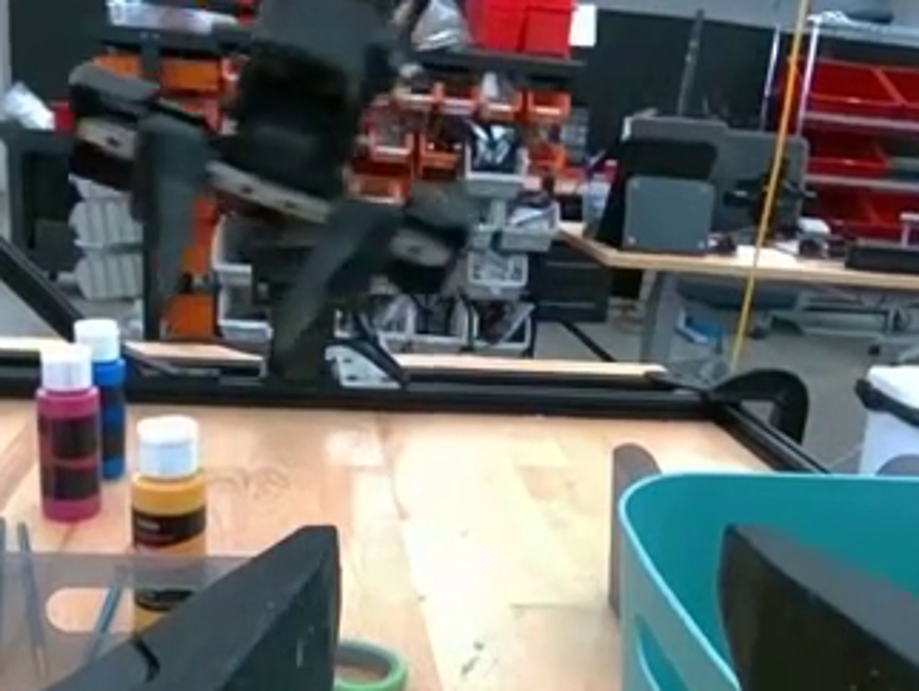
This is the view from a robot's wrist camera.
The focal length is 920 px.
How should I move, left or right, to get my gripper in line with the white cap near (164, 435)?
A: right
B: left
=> B
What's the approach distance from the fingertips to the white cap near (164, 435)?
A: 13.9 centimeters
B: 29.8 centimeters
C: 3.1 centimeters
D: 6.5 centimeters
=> B
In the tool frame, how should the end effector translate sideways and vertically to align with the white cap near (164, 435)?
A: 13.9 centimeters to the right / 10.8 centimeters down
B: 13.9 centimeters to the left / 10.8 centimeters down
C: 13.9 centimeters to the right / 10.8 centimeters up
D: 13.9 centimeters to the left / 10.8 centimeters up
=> B
